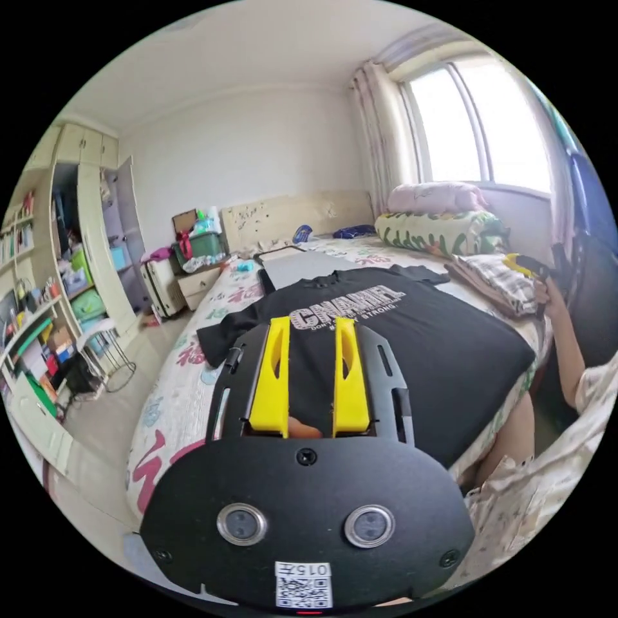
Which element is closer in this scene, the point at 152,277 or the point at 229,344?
the point at 229,344

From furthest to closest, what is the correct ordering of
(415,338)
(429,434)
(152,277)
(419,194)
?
(152,277) → (419,194) → (415,338) → (429,434)

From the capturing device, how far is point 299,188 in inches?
136.19

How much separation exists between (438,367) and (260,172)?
174.23 inches

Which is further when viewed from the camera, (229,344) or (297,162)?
(297,162)

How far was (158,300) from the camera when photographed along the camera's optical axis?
10.018 feet

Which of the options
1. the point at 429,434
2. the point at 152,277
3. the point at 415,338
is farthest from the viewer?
the point at 152,277

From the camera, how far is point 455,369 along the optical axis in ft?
1.649

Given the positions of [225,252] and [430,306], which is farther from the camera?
[225,252]

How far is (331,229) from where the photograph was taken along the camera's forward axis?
13.169 feet

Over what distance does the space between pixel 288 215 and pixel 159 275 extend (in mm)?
3027

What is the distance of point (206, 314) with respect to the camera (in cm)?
124.1

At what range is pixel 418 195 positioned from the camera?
1.921m

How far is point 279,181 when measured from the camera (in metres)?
3.283

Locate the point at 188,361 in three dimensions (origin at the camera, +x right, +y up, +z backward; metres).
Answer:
(-0.609, -0.225, -0.749)

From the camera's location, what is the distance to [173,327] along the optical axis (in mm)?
2956

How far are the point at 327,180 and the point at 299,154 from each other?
89.5 cm

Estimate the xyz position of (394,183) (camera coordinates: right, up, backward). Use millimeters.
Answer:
(1662, 2670, -2879)

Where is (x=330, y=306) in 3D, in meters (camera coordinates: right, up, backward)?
(0.097, 0.052, -1.010)

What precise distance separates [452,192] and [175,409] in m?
2.886

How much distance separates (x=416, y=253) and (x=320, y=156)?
130.59 inches

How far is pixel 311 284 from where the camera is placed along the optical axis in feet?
4.301

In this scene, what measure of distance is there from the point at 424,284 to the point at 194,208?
4.362 m
